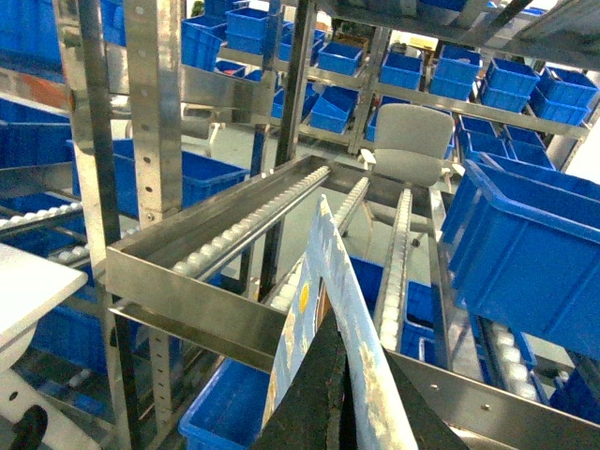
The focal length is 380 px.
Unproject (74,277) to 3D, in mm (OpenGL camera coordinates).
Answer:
(-420, -79, -671)

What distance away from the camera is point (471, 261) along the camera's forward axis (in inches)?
22.68

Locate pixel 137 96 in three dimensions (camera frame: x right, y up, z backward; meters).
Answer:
(-0.242, 0.197, -0.529)

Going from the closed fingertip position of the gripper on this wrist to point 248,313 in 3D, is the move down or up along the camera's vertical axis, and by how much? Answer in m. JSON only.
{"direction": "down", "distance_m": 0.077}

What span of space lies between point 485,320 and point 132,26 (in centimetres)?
68.6

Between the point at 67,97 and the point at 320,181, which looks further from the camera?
the point at 320,181

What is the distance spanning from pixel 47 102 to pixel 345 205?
26.13 inches

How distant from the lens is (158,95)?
0.524 m

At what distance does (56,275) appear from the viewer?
671 millimetres

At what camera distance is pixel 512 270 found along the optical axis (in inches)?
21.14

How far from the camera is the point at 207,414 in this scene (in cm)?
81.4

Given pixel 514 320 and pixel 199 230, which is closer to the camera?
pixel 514 320

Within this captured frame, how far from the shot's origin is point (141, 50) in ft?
1.628

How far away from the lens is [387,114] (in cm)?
175.7

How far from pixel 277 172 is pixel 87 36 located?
579 mm

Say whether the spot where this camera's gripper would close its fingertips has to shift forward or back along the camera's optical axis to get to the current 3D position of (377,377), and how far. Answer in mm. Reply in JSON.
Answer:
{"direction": "back", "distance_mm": 32}

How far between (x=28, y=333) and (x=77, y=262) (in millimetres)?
250

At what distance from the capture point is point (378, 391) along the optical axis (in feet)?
0.220

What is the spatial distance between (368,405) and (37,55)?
2.464ft

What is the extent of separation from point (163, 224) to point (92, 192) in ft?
0.401

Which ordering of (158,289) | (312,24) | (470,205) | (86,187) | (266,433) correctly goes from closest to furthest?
(266,433) → (158,289) → (86,187) → (470,205) → (312,24)

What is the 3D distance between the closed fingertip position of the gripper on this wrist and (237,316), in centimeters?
39.8

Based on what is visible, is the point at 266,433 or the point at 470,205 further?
the point at 470,205

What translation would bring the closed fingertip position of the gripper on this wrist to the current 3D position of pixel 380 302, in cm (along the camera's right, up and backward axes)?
(11.5, -9.3, -53.4)

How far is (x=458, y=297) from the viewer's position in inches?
22.77

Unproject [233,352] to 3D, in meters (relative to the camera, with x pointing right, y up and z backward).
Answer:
(-0.100, -0.163, -0.511)

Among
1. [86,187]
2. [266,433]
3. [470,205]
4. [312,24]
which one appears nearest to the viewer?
[266,433]
